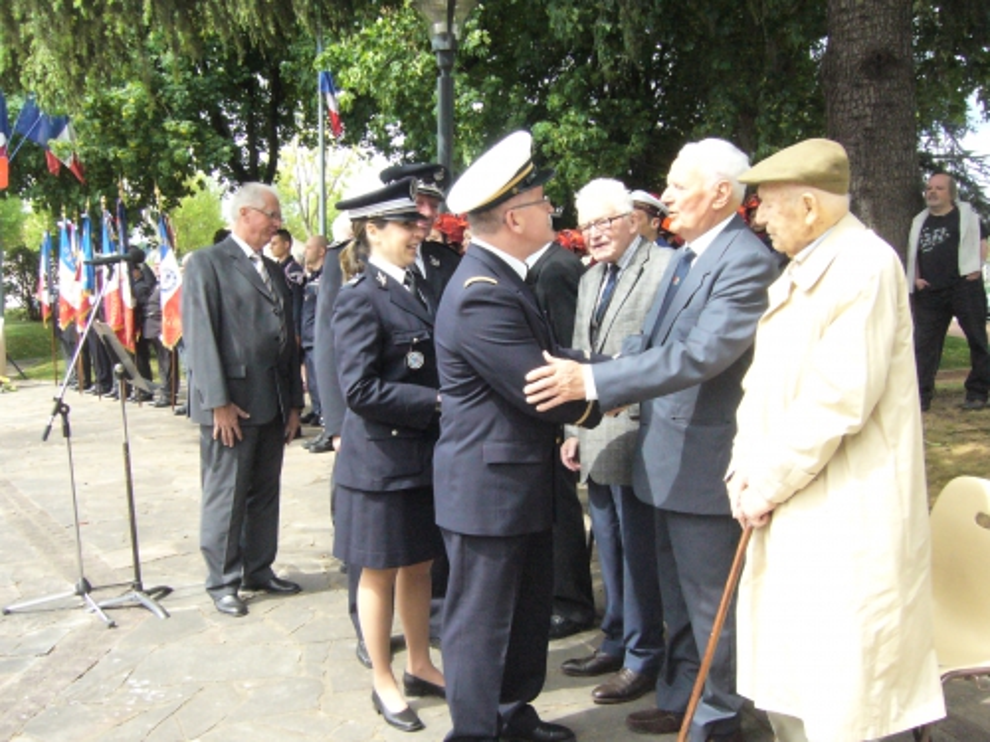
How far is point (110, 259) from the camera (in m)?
5.27
